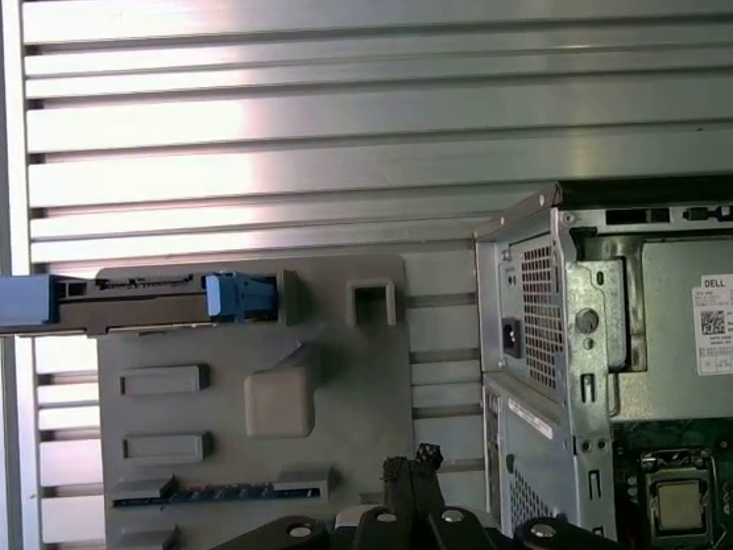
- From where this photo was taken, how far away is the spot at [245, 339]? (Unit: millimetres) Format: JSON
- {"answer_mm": 368}
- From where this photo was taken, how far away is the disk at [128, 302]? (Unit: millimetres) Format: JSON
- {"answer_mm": 221}
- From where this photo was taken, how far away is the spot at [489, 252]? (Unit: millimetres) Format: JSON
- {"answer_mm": 365}
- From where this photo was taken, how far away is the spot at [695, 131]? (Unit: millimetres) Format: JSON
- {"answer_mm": 380}
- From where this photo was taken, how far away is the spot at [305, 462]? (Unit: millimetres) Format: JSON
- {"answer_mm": 366}
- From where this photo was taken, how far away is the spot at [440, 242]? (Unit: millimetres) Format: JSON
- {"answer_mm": 378}
